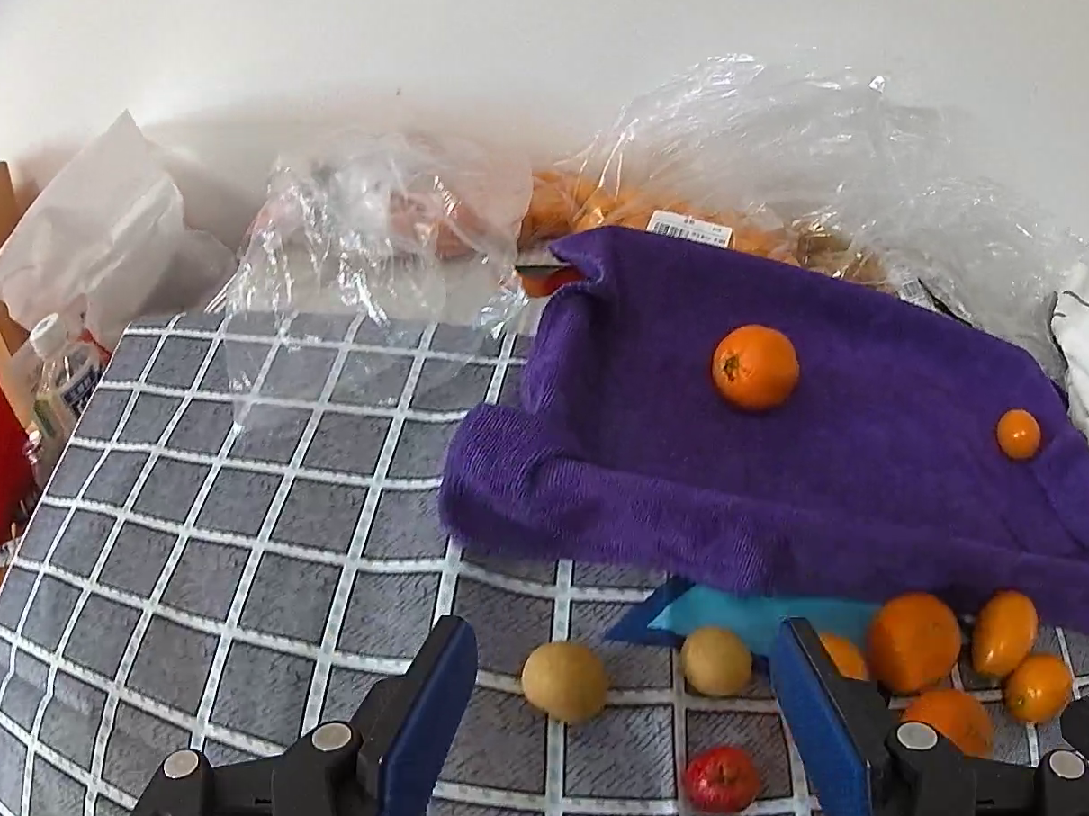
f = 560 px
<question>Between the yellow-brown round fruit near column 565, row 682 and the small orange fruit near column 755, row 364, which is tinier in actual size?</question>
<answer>the yellow-brown round fruit</answer>
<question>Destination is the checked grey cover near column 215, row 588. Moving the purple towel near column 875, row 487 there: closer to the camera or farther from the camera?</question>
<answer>closer</answer>
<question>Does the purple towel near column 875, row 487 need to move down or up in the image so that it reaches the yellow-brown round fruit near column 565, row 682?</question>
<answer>down</answer>
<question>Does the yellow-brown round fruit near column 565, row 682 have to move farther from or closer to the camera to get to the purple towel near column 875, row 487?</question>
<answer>farther</answer>
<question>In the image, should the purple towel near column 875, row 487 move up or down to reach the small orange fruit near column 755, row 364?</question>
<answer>up</answer>
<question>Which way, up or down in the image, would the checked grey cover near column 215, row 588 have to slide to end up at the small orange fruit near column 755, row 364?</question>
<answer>up</answer>
